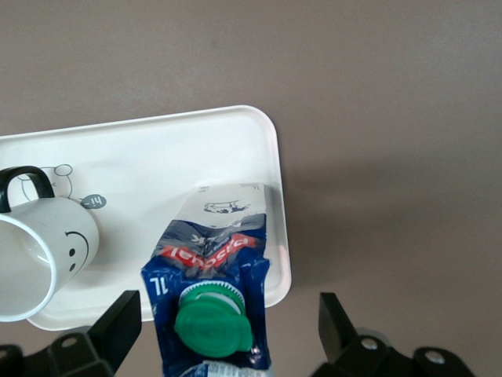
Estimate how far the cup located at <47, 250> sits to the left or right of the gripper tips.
left: 15.2 cm
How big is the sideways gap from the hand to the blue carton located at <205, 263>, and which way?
left: 1.3 cm
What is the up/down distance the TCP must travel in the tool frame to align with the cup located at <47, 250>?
up: 0.3 cm
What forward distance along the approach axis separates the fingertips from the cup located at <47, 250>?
7.8 cm
